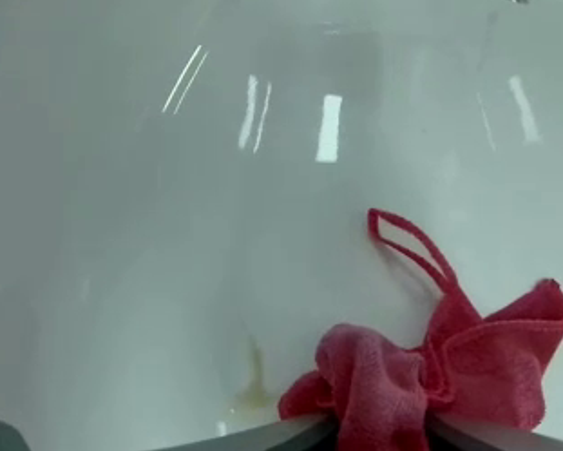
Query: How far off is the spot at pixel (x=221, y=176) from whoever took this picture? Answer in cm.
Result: 17.6cm or so.
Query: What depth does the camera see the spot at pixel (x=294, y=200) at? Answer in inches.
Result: Approximately 6.2in.
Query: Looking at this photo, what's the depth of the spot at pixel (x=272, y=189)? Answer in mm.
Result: About 163mm from the camera.
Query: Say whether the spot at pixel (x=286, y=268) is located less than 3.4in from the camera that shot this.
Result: No.
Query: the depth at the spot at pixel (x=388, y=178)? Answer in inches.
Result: 5.9in.
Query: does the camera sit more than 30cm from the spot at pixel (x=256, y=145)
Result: No.
